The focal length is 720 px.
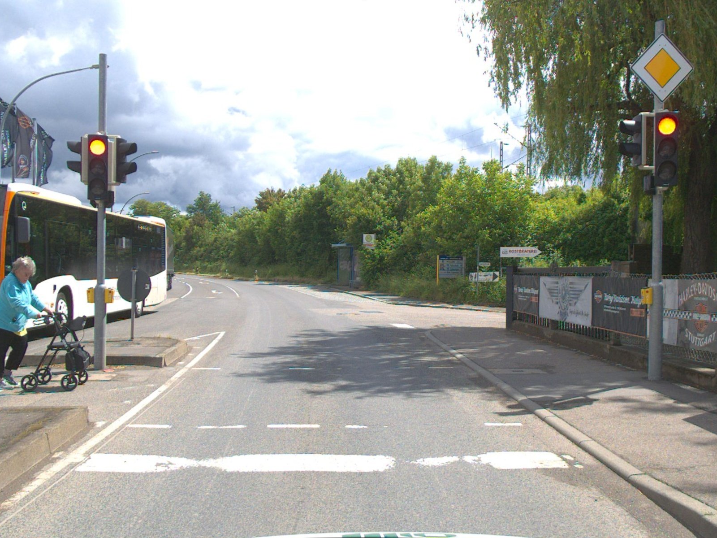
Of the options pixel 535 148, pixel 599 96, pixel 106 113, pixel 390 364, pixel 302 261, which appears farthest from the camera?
pixel 302 261

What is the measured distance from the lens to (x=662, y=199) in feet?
70.2

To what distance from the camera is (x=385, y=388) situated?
30.0 ft

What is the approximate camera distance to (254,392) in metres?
8.76

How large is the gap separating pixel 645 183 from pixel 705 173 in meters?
1.52

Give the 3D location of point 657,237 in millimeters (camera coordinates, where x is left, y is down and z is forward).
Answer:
(-8903, -878, 21490)

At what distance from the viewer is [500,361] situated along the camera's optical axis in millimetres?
11295

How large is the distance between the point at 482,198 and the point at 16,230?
2609 centimetres

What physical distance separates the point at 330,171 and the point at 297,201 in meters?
13.0

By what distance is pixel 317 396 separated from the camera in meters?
8.48

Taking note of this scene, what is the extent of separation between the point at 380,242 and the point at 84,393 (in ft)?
123

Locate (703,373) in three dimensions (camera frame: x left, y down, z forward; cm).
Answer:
(-407, 117, 854)

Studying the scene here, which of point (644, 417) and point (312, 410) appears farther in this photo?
point (312, 410)

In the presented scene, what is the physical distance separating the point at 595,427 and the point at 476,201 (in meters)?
29.6

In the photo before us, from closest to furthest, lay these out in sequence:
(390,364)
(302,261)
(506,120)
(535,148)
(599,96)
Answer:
(390,364) → (599,96) → (506,120) → (535,148) → (302,261)

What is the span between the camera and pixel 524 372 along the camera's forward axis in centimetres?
983

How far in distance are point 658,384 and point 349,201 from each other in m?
47.5

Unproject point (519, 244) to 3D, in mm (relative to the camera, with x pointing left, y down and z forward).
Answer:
(-8166, -1174, 36691)

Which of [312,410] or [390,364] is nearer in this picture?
[312,410]

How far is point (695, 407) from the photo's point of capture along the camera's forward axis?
7.27 m

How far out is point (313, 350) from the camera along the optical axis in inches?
510

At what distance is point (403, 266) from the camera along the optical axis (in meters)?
43.0

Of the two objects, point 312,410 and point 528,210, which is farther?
point 528,210
